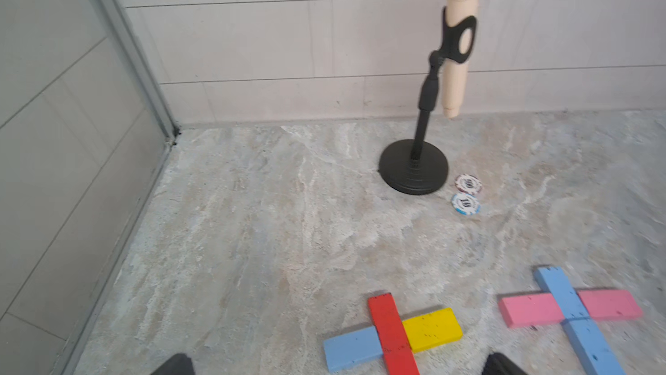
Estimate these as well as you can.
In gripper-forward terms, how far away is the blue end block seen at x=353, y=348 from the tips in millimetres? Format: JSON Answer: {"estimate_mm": 153}
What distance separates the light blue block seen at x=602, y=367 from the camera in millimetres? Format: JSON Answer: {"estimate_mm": 310}
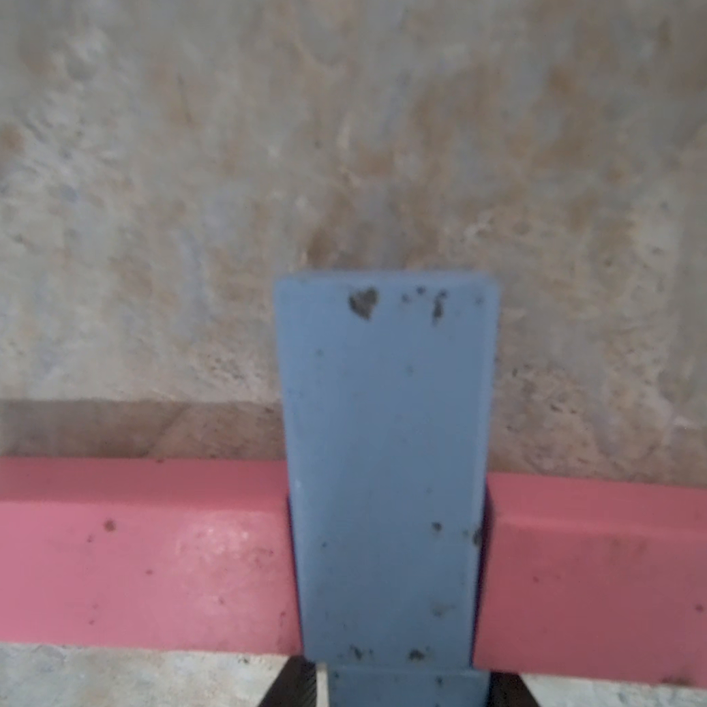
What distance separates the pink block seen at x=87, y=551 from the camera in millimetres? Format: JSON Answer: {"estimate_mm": 75}
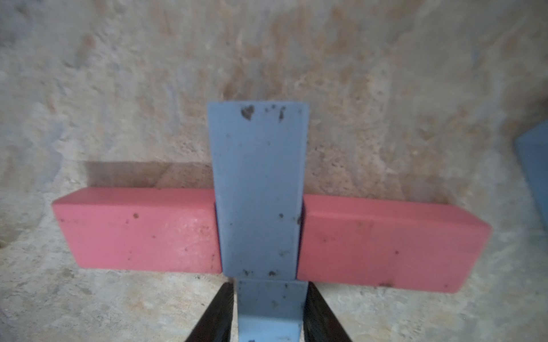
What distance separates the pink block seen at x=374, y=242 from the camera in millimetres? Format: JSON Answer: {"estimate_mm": 67}
